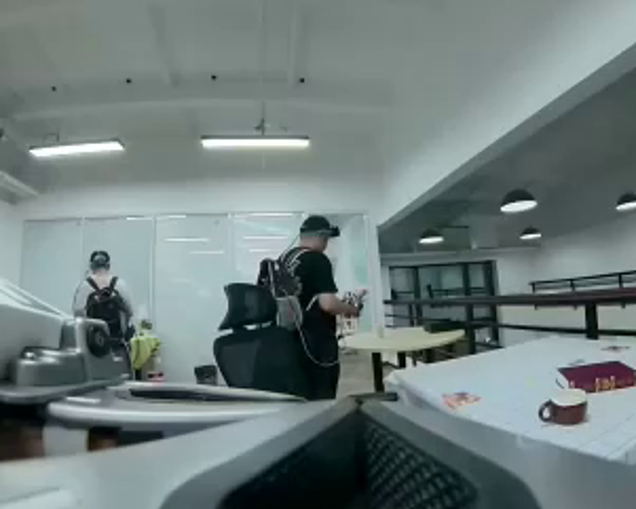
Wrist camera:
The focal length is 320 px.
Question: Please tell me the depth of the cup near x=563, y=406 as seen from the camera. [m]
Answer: In camera coordinates, the cup near x=563, y=406 has a depth of 0.55m.

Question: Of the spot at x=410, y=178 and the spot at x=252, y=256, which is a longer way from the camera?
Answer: Measured from the camera, the farther of the spot at x=410, y=178 and the spot at x=252, y=256 is the spot at x=252, y=256.

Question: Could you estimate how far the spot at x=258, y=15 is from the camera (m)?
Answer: The spot at x=258, y=15 has a depth from the camera of 2.61m.

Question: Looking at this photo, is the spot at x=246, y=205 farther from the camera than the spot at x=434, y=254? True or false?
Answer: False.

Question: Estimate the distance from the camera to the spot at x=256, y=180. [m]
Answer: Looking through the camera, the spot at x=256, y=180 is about 4.45m away.

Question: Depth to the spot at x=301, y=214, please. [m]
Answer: The distance from the camera to the spot at x=301, y=214 is 4.50m.

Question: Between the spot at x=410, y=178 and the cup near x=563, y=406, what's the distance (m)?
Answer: The spot at x=410, y=178 and the cup near x=563, y=406 sit about 3.29m from each other.

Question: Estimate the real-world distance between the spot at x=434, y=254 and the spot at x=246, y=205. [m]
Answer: The real-world distance between the spot at x=434, y=254 and the spot at x=246, y=205 is approximately 4.17m.

